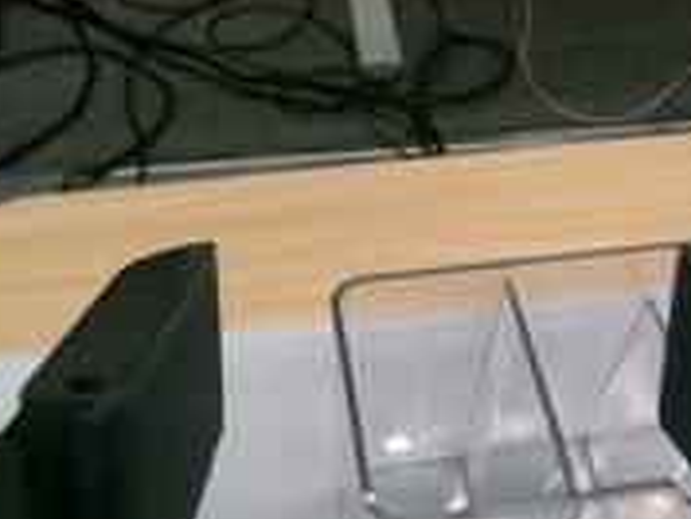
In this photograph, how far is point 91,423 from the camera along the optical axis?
0.235 ft

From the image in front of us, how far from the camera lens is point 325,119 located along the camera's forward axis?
1319 millimetres

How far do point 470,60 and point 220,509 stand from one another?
4.047 ft

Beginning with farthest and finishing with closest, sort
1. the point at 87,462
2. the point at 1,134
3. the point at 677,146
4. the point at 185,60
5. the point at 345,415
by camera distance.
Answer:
1. the point at 185,60
2. the point at 1,134
3. the point at 677,146
4. the point at 345,415
5. the point at 87,462

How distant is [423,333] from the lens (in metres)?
0.214

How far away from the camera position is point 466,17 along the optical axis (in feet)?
4.838

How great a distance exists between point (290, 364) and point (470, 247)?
103 mm

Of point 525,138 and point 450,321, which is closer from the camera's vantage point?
point 450,321

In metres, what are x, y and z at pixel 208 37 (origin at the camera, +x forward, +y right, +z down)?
(1.438, -0.224, -0.367)

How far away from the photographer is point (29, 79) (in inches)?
53.73

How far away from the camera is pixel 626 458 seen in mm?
278

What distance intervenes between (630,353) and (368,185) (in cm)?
17.2

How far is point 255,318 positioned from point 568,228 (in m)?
0.142

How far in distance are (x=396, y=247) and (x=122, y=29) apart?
120.7 cm

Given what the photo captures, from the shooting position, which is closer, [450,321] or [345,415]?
[345,415]

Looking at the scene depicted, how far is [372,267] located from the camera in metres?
0.355

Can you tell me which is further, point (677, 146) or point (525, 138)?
point (525, 138)

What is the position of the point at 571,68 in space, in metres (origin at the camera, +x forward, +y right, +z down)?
(1.395, 0.375, -0.315)

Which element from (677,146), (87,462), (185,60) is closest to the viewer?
(87,462)

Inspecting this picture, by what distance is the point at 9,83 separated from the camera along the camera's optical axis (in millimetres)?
1360

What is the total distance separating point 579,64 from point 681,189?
42.67 inches

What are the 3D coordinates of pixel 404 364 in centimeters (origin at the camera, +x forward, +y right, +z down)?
(22.4, 1.6, 2.8)

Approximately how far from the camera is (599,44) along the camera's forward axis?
4.699ft
